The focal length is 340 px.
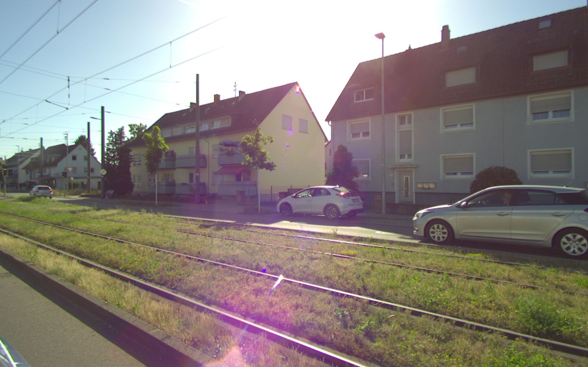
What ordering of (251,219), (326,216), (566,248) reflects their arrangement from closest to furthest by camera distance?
(566,248) → (326,216) → (251,219)

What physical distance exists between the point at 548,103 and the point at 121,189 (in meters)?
40.1

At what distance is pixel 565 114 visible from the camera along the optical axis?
59.5 feet

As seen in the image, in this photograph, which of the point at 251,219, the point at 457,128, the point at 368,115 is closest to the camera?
the point at 251,219

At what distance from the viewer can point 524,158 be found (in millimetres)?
18748

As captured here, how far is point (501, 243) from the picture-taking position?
7847mm

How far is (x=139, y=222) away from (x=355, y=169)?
13386 mm

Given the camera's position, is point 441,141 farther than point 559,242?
Yes

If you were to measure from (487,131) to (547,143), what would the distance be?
277 cm

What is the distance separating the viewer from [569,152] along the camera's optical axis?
1779 cm

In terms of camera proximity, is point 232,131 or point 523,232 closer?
point 523,232

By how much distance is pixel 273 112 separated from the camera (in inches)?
1301

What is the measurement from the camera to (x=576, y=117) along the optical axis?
686 inches

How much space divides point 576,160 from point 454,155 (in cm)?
547

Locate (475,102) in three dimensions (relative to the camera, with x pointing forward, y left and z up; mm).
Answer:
(19881, -10207, 4439)

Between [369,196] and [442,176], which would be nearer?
[442,176]

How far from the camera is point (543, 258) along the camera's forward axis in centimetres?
760

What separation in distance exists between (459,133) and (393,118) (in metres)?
4.20

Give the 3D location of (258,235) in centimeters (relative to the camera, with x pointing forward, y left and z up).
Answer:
(1046, 111, -154)

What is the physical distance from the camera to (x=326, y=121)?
26182 millimetres

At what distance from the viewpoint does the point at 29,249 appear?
7426mm

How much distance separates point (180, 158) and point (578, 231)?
3704 centimetres

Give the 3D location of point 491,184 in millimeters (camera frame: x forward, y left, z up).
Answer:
(16559, -9187, -16)
